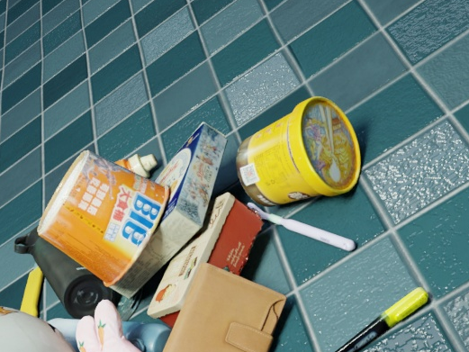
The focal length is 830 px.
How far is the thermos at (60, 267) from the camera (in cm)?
119.4
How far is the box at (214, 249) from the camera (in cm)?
100.6
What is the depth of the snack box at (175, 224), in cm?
108.4
